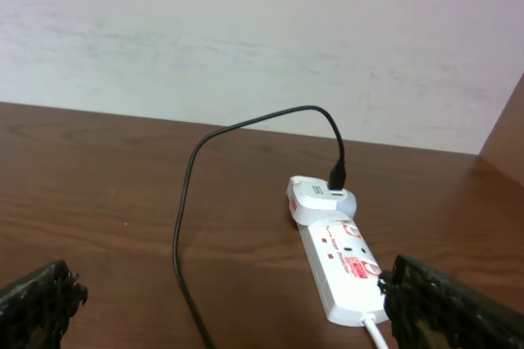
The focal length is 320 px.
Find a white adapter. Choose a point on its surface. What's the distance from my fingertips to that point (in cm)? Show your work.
Where the fingertips would meet: pixel (223, 288), depth ≈ 9.5 cm
White adapter: pixel (322, 207), depth ≈ 33.9 cm
Forward = object depth - fingertip depth = 33.9 - 9.5 = 24.4 cm
Right of the fingertips ≈ 10.6 cm
Down from the fingertips ≈ 0.3 cm
Total distance = √(forward² + right² + down²) = √(24.4² + 10.6² + 0.3²) = 26.6 cm
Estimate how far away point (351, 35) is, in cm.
53.5
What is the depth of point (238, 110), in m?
0.603
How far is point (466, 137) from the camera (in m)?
0.634
